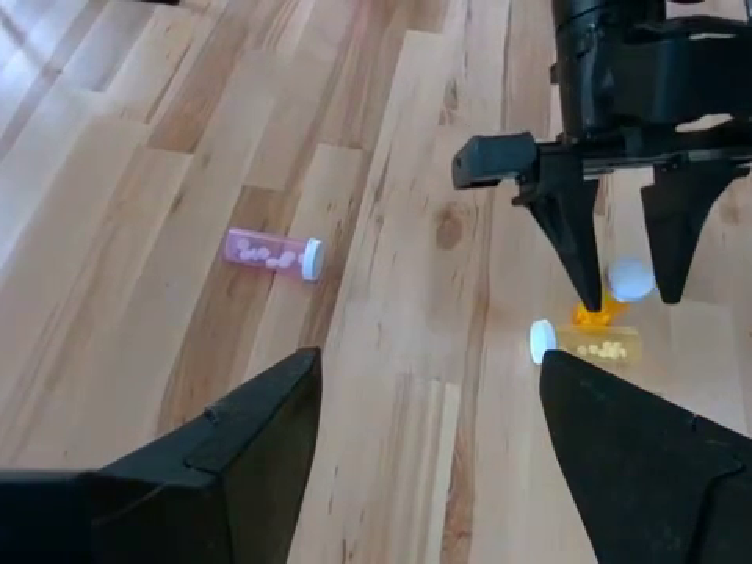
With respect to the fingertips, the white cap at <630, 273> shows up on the right side of the frame.
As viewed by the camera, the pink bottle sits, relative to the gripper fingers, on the left.
